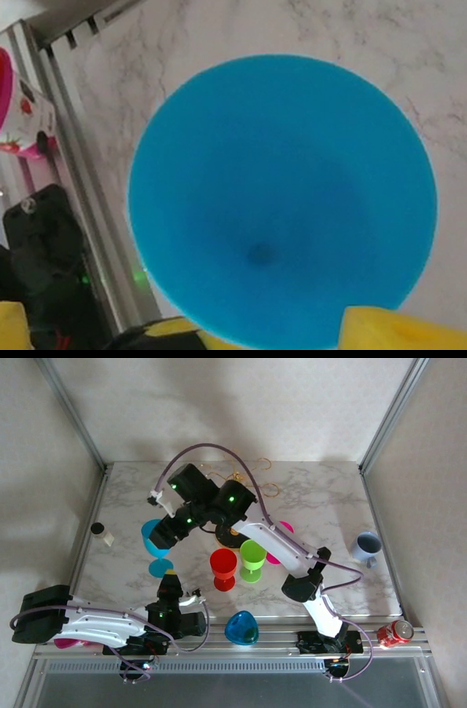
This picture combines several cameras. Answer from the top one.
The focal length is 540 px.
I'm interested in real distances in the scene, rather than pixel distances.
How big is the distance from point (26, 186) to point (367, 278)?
456 millimetres

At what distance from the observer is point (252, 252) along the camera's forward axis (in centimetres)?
14.8

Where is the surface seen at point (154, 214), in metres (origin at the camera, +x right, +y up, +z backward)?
(-0.022, -0.011, -0.148)

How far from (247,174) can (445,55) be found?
345 mm

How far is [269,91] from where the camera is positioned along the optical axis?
15.1cm

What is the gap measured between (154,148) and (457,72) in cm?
35.2

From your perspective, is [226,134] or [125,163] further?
[125,163]

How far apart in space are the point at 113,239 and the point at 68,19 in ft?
0.910

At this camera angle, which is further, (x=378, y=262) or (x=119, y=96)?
(x=119, y=96)

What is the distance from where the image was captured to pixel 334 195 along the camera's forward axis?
148 millimetres

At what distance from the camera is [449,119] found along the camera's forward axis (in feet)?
1.398

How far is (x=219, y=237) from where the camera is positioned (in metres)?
0.149

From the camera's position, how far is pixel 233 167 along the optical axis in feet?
0.494

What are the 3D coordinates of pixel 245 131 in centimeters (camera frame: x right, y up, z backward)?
(0.3, 1.2, -15.1)

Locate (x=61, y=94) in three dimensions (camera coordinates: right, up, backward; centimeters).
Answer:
(-18.3, 8.5, -55.7)

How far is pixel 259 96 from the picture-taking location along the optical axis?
0.497 ft

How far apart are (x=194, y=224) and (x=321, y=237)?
0.110 feet

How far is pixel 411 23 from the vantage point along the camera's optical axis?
0.454 meters

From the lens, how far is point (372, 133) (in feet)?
0.487

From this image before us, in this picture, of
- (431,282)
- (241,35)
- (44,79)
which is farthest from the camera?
(44,79)

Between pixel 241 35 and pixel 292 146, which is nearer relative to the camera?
pixel 292 146

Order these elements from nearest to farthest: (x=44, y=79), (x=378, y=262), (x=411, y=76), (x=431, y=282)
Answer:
1. (x=378, y=262)
2. (x=431, y=282)
3. (x=411, y=76)
4. (x=44, y=79)

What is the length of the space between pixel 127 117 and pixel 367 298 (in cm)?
40.6
